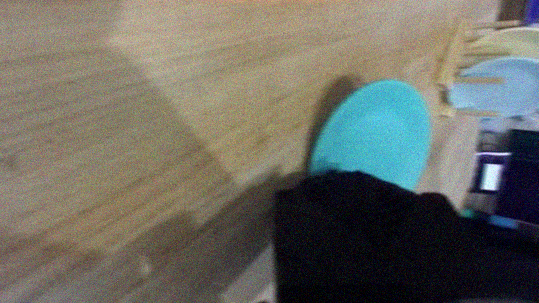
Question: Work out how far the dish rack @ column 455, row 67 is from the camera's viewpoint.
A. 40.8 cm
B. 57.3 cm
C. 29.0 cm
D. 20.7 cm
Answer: A. 40.8 cm

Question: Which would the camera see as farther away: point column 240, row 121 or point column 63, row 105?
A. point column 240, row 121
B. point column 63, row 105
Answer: A. point column 240, row 121

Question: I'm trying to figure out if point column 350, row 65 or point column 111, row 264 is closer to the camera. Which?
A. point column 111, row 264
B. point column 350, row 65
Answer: A. point column 111, row 264

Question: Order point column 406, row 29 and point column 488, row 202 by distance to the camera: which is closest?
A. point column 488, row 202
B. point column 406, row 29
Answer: B. point column 406, row 29

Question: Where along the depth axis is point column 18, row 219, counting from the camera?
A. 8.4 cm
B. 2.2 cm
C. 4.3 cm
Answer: A. 8.4 cm

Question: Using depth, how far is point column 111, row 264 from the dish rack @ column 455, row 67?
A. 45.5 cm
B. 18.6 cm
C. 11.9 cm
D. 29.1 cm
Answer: A. 45.5 cm

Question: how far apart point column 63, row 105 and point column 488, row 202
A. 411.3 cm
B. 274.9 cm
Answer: B. 274.9 cm

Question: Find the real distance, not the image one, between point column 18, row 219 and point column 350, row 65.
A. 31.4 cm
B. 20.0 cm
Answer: B. 20.0 cm

